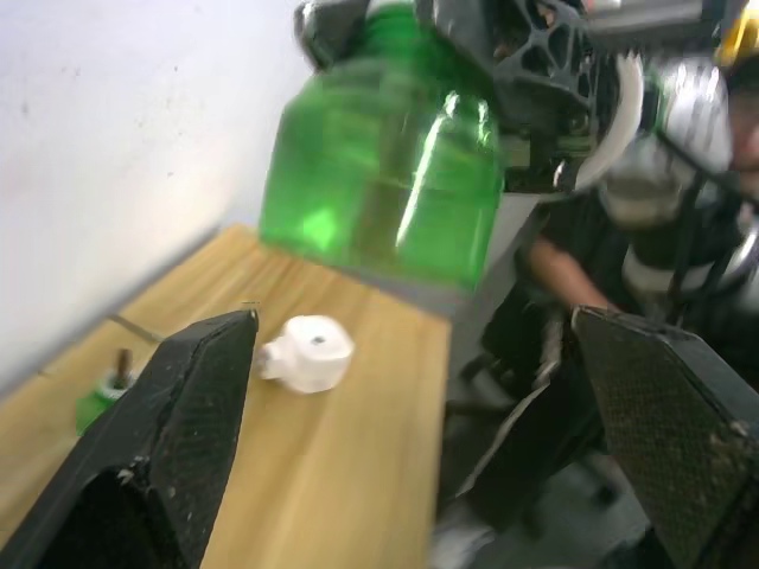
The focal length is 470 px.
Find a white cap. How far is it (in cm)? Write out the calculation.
Location: (310, 358)
Edges: (292, 389), (321, 317)
Size in the image = √((321 - 292)² + (389 - 317)²) = 78 px
Actual size ≈ 6.6 cm
Depth = focal length × actual size / size in the image = 470 × 6.6 / 78 = 39.8 cm
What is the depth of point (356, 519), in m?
0.308
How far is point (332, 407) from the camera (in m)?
0.384
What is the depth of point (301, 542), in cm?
28.2
